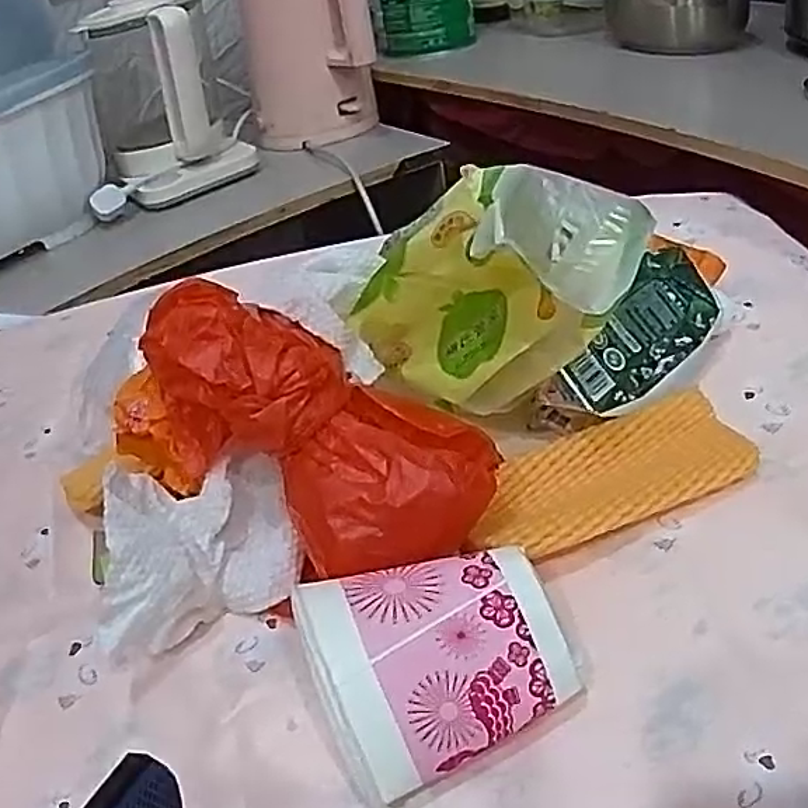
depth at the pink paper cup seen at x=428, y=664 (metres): 0.28
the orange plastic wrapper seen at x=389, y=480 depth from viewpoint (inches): 12
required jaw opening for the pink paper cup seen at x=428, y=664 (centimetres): 8
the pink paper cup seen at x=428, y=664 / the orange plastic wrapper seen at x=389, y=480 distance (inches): 3
